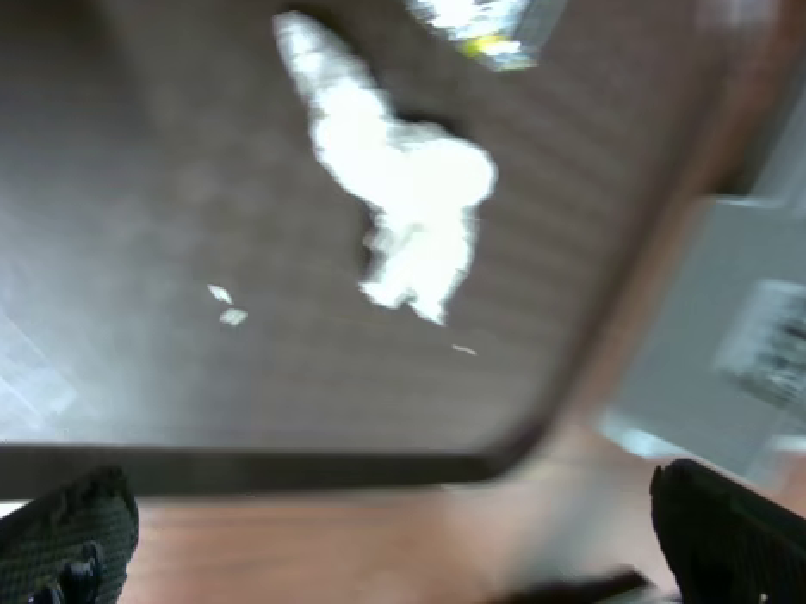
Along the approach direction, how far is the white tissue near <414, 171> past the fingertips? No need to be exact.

Looks like 13 cm.

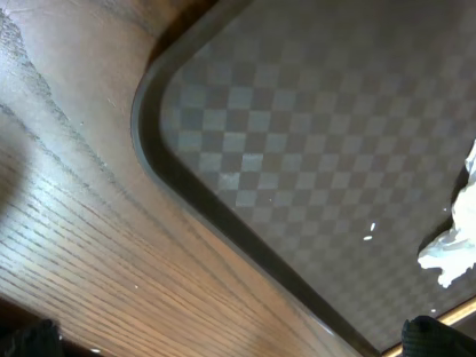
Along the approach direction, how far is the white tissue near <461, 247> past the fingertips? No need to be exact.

Looks like 18 cm.

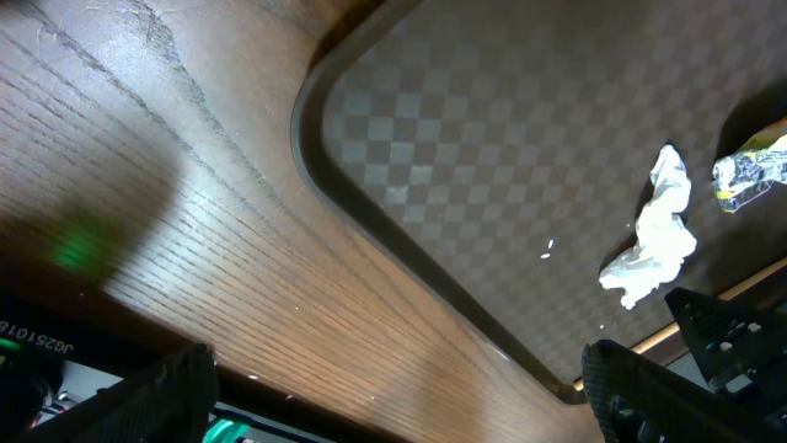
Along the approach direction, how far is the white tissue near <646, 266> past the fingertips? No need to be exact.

Looks like 18 cm.

